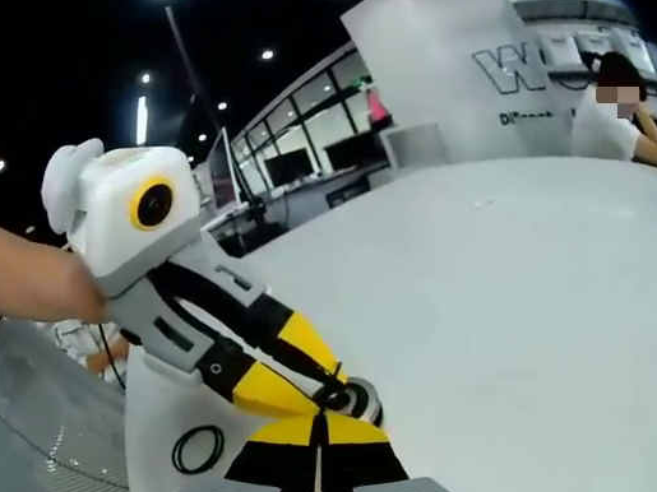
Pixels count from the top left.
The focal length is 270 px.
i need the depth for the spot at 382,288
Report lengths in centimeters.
26.8 centimeters
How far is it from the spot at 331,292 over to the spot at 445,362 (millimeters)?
168 millimeters
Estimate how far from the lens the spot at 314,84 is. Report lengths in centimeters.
339.6 centimeters
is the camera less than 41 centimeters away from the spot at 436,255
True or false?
true
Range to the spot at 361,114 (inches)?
126.2 inches
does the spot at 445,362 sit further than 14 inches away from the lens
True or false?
false
